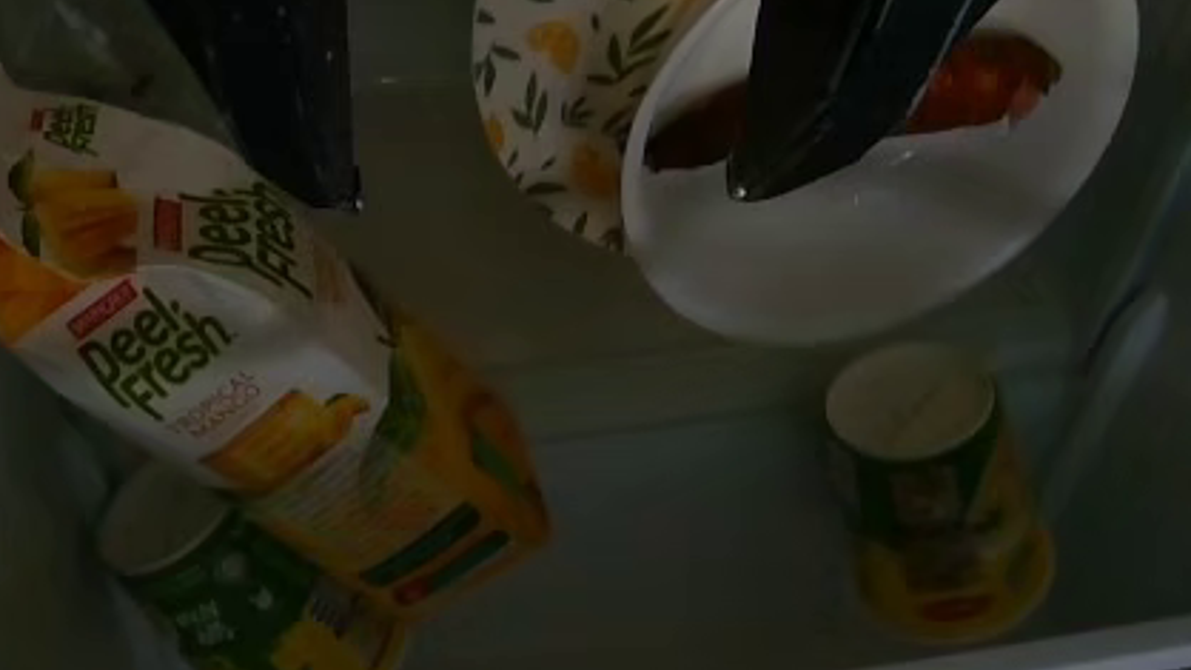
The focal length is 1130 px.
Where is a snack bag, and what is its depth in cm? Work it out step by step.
Location: (160, 286)
Edges: (158, 454), (308, 229)
Apparent size = sqrt((308 - 158)^2 + (454 - 229)^2) = 270 px
Actual size ≈ 5.7 cm
Distance = focal length * actual size / apparent size = 1130 * 5.7 / 270 = 23.9 cm
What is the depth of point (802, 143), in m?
0.087
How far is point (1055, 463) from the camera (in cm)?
38.7
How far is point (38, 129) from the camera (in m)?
0.217
